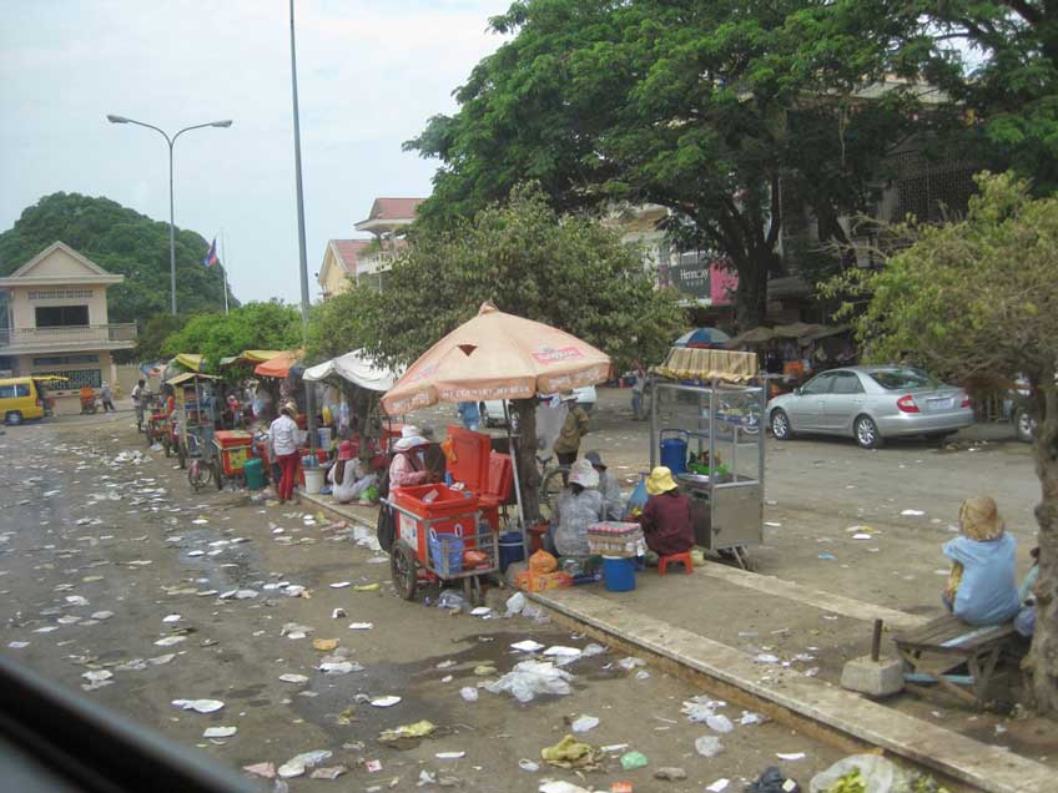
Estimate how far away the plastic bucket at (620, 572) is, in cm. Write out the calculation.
Endpoints: (618, 557), (618, 592)
Real span ≈ 31.4 cm
Span in the image = 592 - 557 = 35 px
Focal length ≈ 990 px
Distance from the camera = focal length · real span / span in the image = 990 · 31.4 / 35 = 888.2 cm
